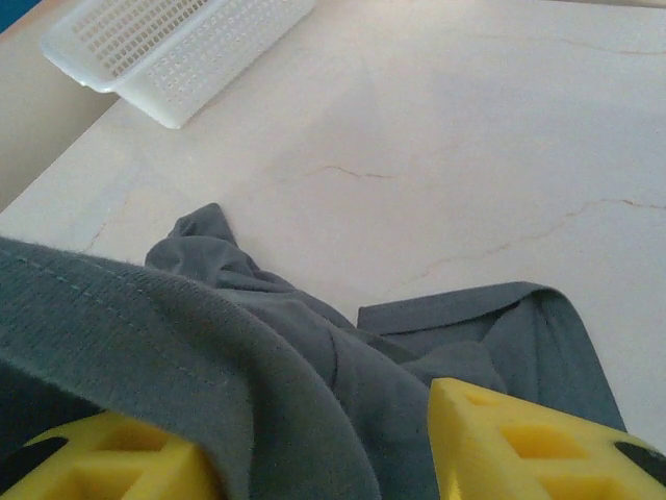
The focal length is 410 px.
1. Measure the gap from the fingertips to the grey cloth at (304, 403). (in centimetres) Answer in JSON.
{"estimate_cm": 0.9}
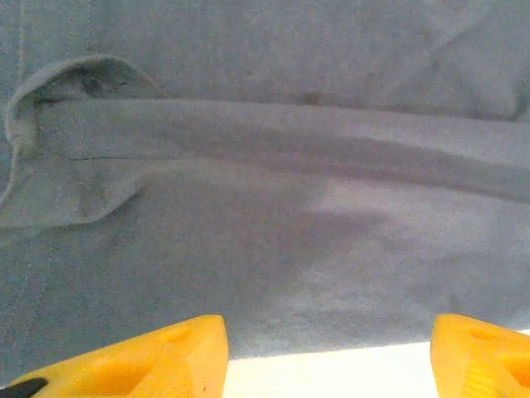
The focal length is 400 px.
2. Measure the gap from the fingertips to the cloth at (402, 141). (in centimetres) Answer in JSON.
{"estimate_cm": 13.3}
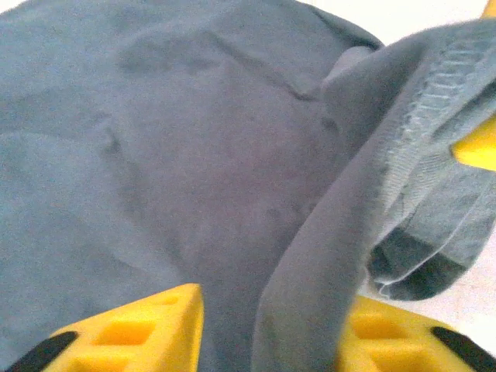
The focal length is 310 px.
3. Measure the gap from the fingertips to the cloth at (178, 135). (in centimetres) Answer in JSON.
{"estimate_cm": 16.6}
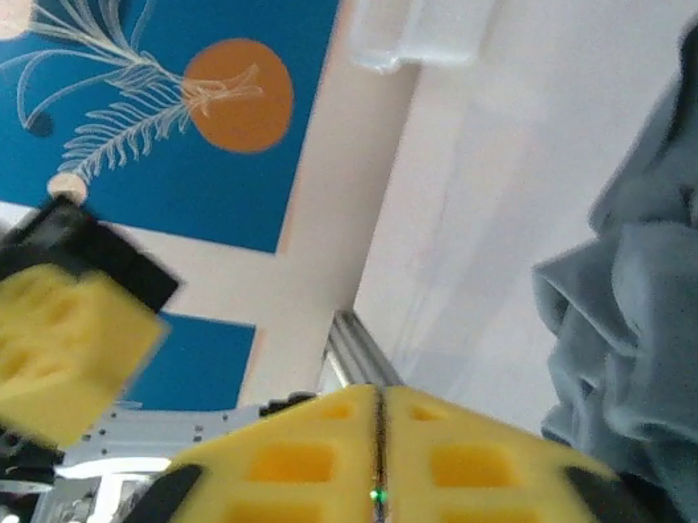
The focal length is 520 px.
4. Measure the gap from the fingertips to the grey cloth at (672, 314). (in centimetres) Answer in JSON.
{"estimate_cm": 9.4}
